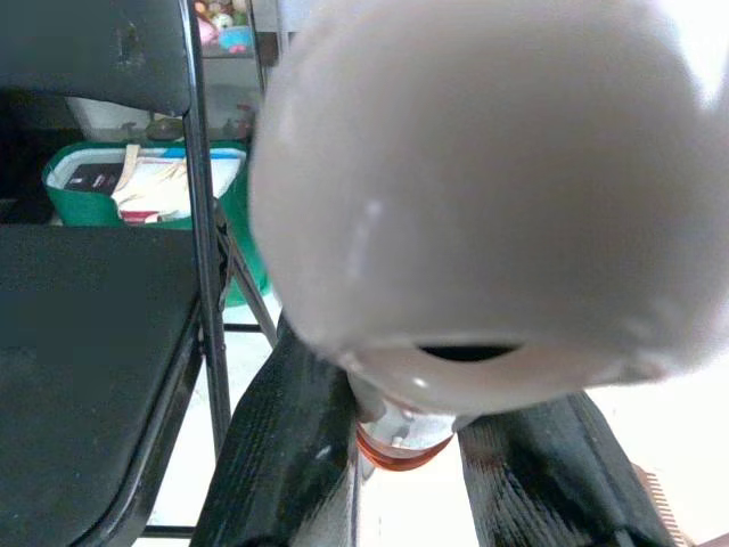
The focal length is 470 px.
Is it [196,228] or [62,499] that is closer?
[62,499]

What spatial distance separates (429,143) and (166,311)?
473mm

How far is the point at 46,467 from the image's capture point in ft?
1.195

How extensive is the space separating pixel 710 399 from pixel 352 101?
1.080 meters

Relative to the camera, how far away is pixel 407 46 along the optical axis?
0.201 ft

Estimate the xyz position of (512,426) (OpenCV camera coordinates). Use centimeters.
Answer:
(2.1, 2.2, 6.7)

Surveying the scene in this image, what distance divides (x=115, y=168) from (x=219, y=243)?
0.626 meters

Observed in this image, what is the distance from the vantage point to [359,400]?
7.4 centimetres

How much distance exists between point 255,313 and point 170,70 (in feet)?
1.186

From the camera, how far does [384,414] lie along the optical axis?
0.074 meters

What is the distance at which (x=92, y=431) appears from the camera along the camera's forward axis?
1.266 feet

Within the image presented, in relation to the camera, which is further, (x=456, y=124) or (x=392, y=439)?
(x=392, y=439)

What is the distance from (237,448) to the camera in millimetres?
60

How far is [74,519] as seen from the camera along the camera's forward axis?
0.341 meters

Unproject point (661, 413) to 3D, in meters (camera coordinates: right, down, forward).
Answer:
(0.545, 0.259, 0.861)

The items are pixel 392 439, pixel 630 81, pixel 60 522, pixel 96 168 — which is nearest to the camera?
pixel 630 81

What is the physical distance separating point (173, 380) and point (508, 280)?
1.432 feet

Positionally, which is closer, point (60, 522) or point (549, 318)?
point (549, 318)

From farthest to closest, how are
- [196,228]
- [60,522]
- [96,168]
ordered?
[96,168], [196,228], [60,522]

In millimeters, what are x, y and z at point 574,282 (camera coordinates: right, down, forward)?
(27, 1, 61)

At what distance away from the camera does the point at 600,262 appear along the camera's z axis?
0.198ft

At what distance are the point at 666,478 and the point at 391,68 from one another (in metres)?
0.953

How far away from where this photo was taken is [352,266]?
0.065 meters
